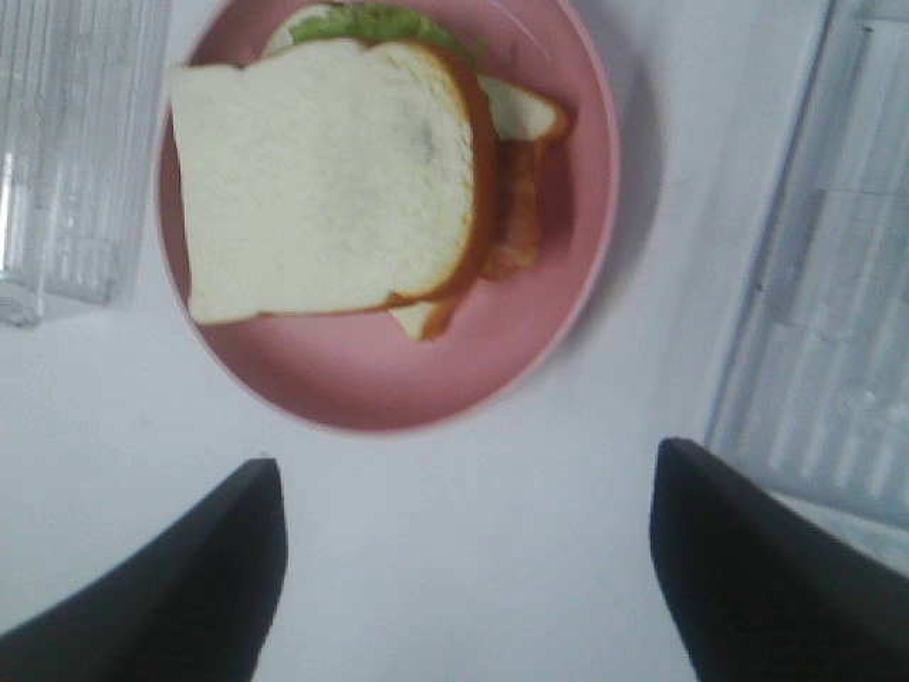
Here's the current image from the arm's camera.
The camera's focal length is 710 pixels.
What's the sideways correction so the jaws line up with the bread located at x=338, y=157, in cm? 3.8 centimetres left
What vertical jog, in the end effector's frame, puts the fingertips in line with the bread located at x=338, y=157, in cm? 3.4 centimetres up
